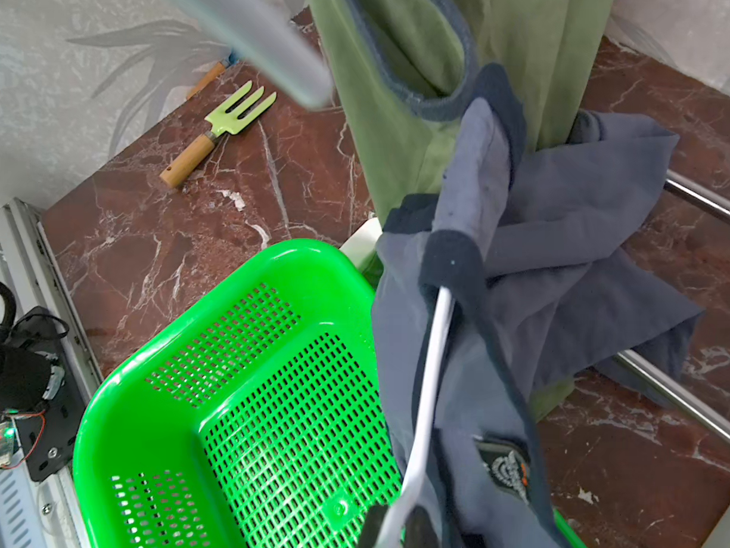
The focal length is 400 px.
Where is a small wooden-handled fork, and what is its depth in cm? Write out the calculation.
Location: (226, 122)
Edges: (160, 178), (263, 88)
Size in pixels = √((263 - 160)² + (178 - 88)²) = 137 px
True size ≈ 18.8 cm
Depth = focal length × true size / size in pixels = 400 × 18.8 / 137 = 54.9 cm
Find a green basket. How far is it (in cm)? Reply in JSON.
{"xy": [235, 465], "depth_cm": 38.2}
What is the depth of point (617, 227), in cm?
31.8
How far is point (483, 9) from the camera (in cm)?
24.6
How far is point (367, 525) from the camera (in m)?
0.086
